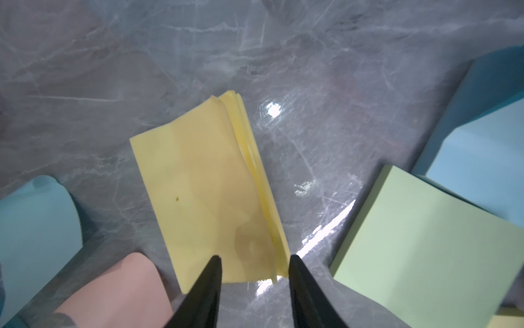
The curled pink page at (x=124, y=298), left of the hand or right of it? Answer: left
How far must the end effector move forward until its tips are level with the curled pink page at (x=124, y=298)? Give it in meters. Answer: 0.013m
